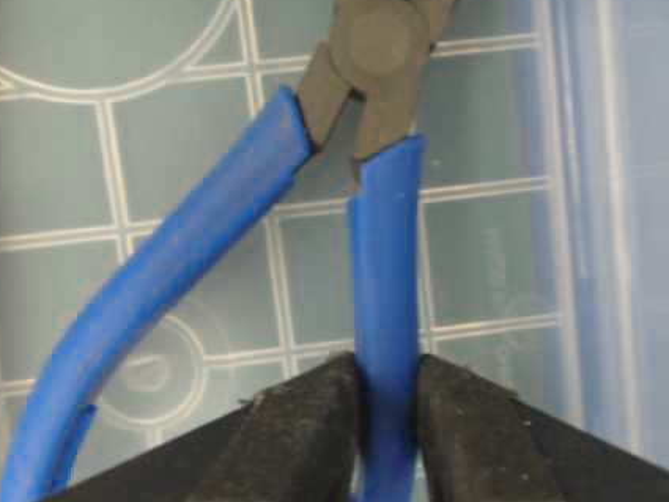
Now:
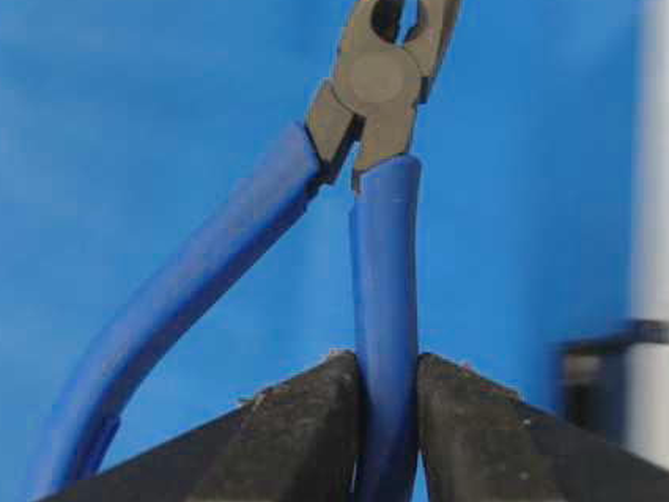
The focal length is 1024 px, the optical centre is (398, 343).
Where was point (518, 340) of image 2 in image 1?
out of view
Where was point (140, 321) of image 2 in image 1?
moved
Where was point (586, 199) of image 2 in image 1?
out of view
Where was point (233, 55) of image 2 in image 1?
out of view
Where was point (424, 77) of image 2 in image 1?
moved
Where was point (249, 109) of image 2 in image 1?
out of view
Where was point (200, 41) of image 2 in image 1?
out of view
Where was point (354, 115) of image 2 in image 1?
moved
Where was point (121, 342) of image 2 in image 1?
moved
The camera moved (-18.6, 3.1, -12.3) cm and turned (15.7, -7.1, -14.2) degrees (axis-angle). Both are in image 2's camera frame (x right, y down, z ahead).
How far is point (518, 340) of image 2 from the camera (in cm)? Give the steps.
Same point in image 1: out of view, so can't triangulate
Estimated depth ≈ 31.0 cm
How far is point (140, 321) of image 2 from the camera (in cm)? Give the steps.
Same point in image 1: it moved, so can't triangulate
Estimated depth ≈ 13.3 cm
